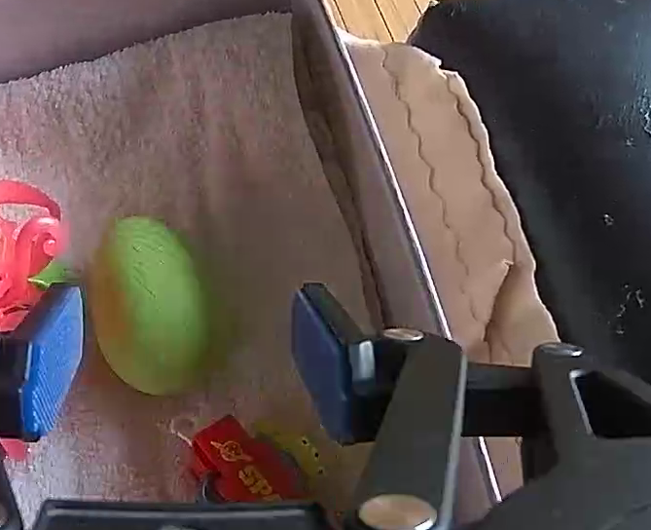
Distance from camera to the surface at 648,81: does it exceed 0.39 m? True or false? false
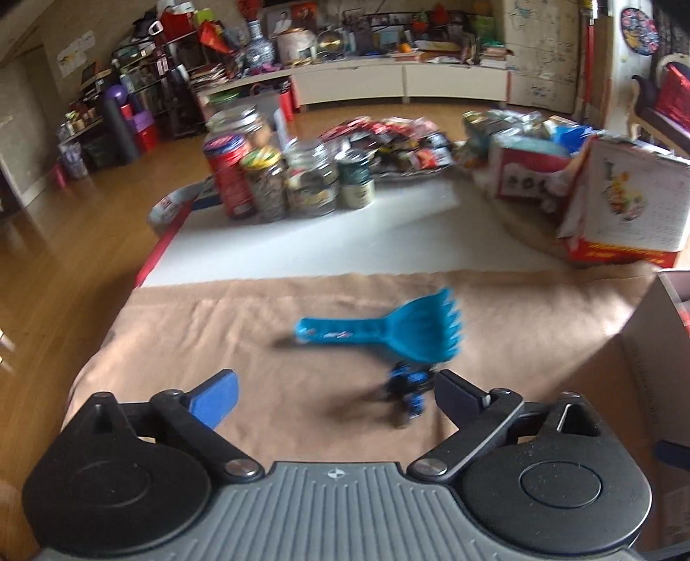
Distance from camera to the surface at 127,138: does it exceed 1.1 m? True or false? true
